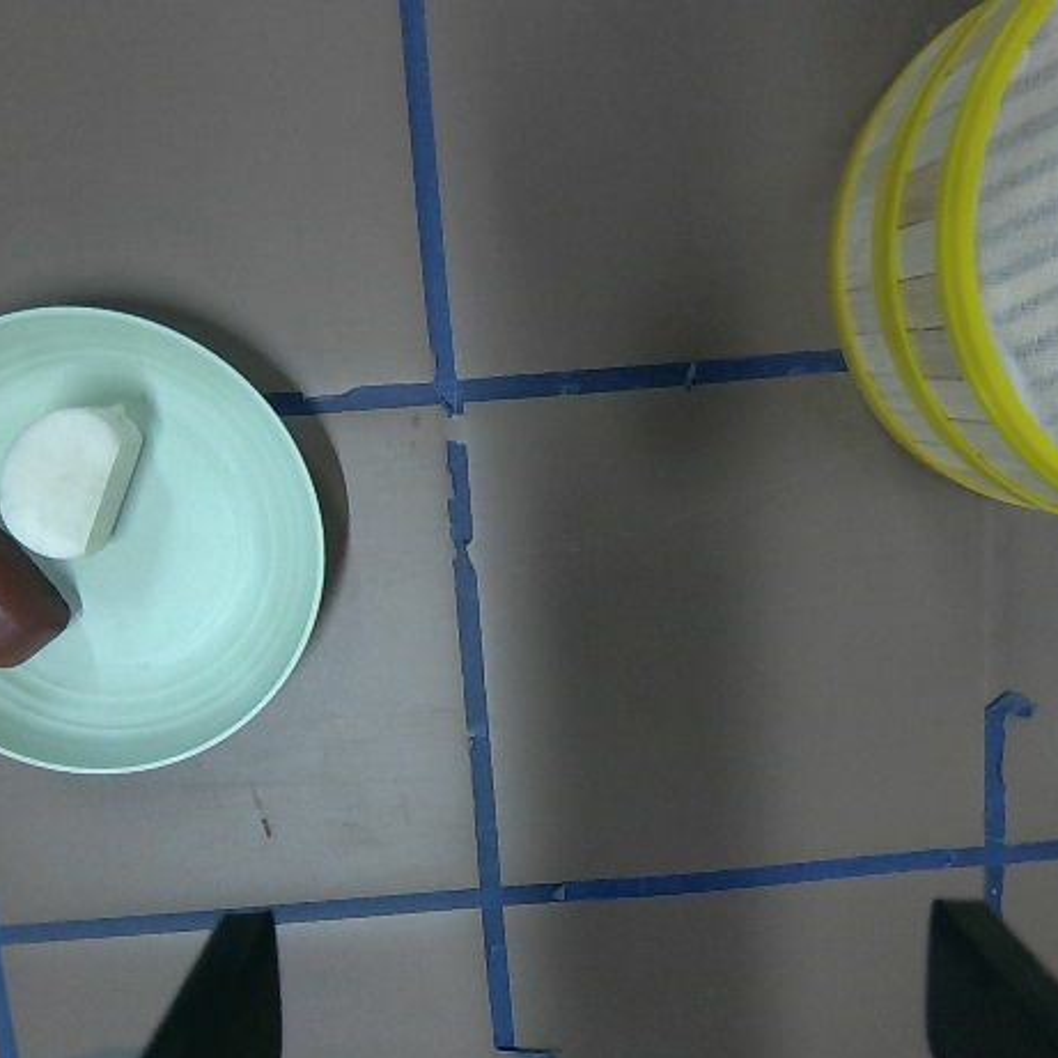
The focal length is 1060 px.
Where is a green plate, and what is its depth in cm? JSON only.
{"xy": [198, 602], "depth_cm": 47.7}
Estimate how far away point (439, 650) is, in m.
0.489
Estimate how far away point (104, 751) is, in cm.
47.2
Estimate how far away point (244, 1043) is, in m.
0.129
